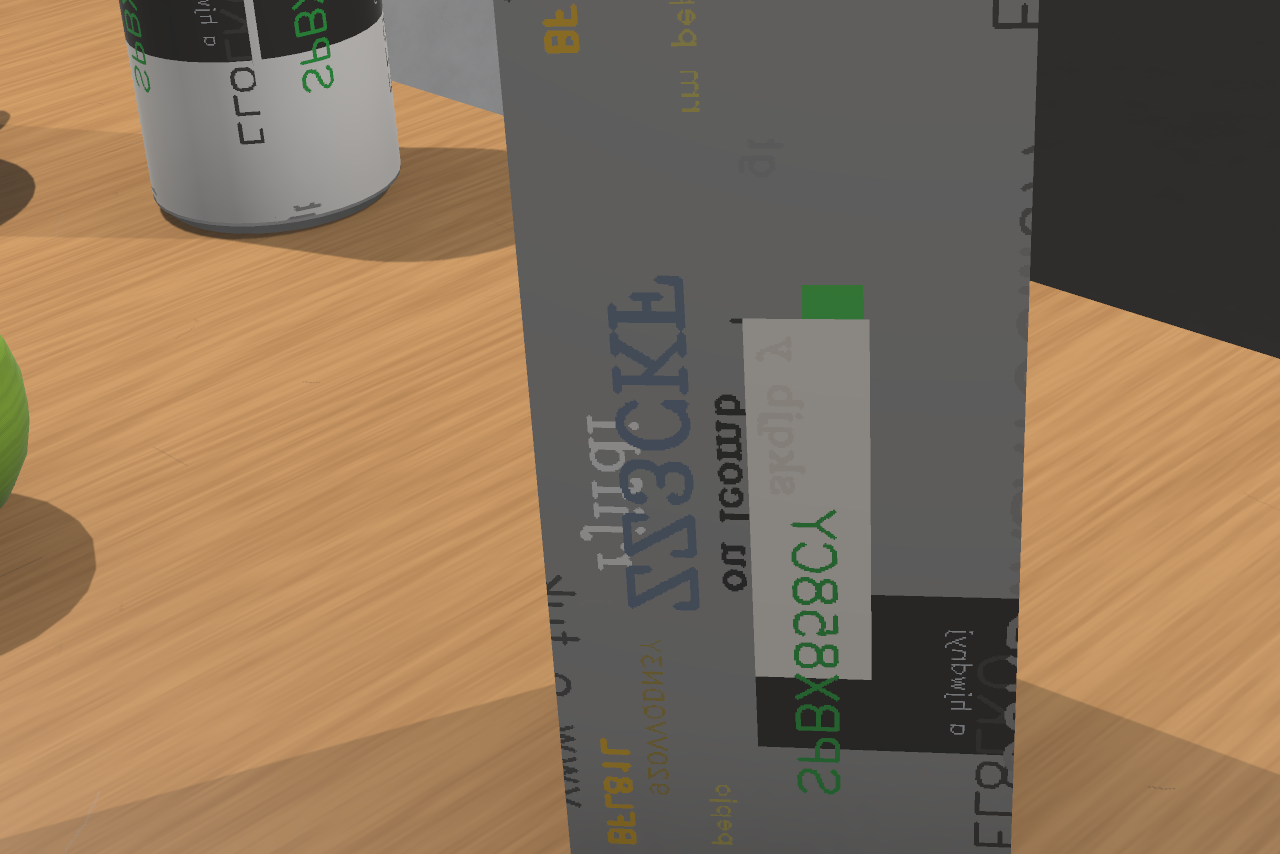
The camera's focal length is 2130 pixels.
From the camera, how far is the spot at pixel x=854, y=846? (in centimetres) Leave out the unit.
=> 33.8
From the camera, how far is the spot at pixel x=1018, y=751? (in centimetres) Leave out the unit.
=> 38.1
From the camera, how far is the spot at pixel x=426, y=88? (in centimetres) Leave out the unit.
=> 276.9
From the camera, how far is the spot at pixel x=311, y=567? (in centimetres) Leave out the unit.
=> 45.0
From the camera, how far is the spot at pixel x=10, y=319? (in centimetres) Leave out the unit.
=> 57.1
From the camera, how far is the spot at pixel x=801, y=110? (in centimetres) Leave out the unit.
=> 28.1
